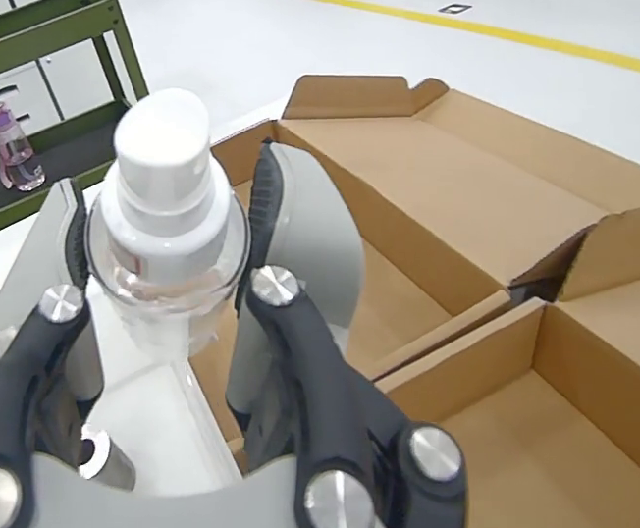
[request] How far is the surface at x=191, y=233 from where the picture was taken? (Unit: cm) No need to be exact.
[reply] Estimated at 9cm.
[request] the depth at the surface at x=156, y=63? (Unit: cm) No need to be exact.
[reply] 245cm, roughly.
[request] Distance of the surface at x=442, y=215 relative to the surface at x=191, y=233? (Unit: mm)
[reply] ~341mm
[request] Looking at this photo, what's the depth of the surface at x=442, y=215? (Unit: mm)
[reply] Depth: 409mm.
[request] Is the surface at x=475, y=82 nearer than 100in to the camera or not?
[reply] yes
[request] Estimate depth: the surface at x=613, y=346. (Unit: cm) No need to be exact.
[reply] 31cm or so.
